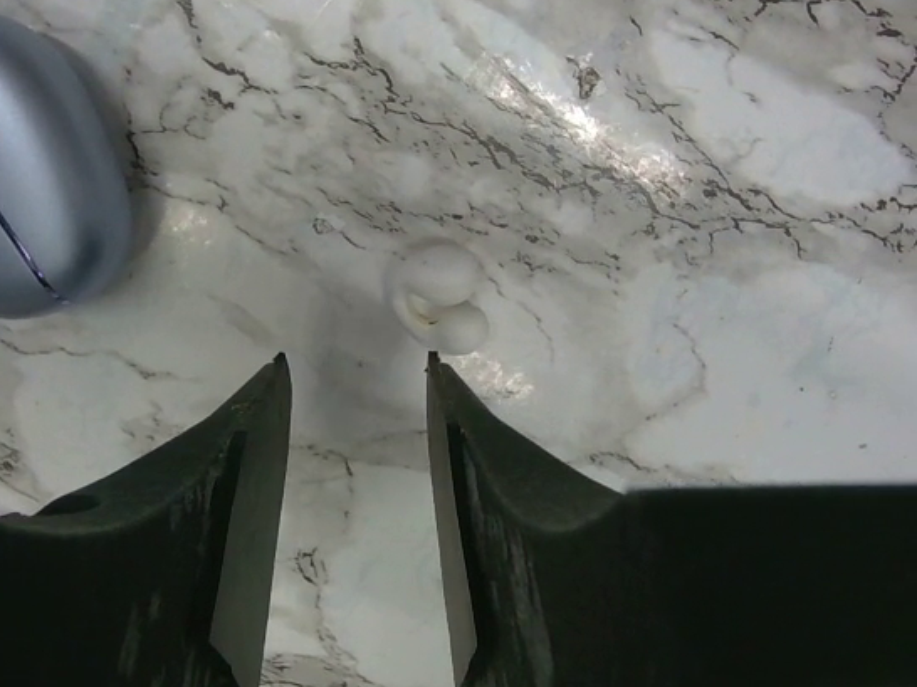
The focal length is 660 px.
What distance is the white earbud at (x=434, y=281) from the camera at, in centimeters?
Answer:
It's about 16.6 centimeters away.
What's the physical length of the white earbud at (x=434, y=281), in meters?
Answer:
Probably 0.030 meters.
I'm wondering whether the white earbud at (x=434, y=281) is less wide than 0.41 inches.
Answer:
Nope.
